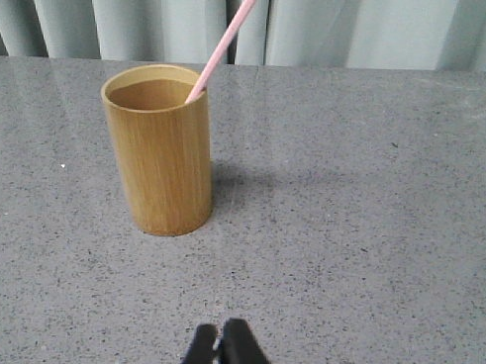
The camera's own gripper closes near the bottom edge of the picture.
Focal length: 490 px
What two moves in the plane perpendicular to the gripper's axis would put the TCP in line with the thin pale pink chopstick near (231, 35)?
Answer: 0.2 centimeters to the right / 7.6 centimeters up
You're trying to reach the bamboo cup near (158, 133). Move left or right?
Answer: Left
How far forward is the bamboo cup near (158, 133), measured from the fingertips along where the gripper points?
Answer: 26.6 centimeters
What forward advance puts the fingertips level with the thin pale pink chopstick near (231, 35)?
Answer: 27.2 centimeters
